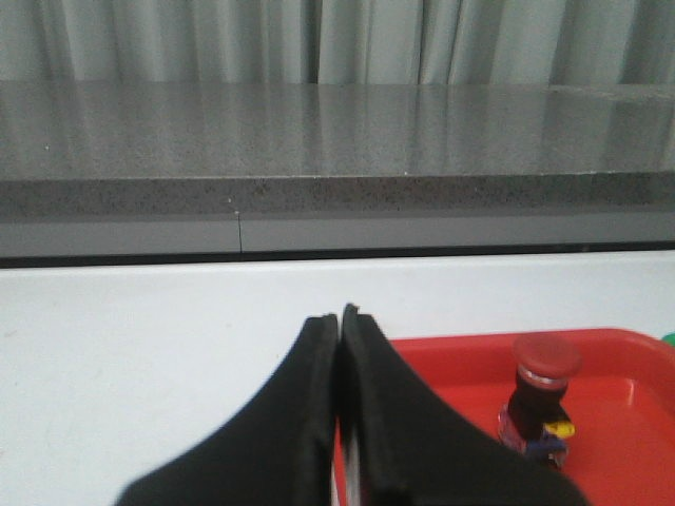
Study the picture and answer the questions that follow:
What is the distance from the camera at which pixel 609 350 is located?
402 millimetres

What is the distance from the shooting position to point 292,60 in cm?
101.8

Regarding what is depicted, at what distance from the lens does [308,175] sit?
53.6 centimetres

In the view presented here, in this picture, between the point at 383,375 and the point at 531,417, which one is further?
the point at 531,417

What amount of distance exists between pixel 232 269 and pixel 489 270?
10.87 inches

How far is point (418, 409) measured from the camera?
7.5 centimetres

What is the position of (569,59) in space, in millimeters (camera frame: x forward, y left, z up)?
(1049, -464, 342)

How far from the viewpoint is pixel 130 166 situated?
1.808 ft

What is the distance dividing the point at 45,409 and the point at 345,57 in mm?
826

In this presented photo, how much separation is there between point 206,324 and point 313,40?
71.6 centimetres

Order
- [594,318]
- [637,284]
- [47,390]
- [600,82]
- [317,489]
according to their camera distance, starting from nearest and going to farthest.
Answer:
1. [317,489]
2. [47,390]
3. [594,318]
4. [637,284]
5. [600,82]

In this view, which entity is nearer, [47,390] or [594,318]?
[47,390]

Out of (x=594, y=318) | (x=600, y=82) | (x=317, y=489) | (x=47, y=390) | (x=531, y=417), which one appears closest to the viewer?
(x=317, y=489)

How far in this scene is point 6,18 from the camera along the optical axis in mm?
965

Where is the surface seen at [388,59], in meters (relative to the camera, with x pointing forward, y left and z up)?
(1.022, -0.099, 0.335)

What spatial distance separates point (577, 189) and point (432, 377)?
0.299m

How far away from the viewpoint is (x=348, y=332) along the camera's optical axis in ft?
0.349

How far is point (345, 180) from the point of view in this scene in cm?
53.7

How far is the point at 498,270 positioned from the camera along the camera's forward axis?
21.96 inches

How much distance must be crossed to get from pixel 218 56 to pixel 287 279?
0.651m

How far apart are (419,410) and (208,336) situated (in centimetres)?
39.7

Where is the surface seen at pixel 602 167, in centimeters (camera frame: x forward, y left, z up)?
(57.0, -28.9, 6.8)
